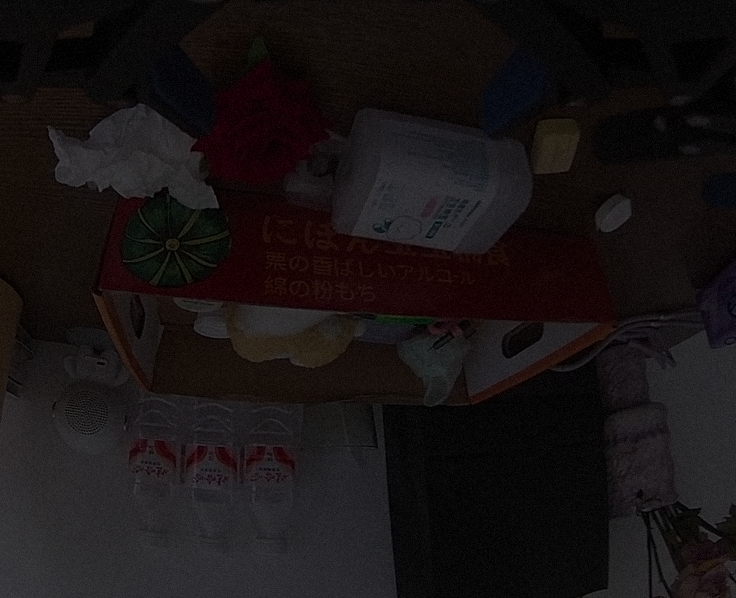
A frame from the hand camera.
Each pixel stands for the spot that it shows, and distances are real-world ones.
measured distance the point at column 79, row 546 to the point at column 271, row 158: 50 cm
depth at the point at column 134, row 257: 23 cm
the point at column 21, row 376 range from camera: 45 cm
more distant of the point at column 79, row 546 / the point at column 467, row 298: the point at column 79, row 546
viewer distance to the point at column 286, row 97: 18 cm
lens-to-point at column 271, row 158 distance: 19 cm
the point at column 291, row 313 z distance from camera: 31 cm
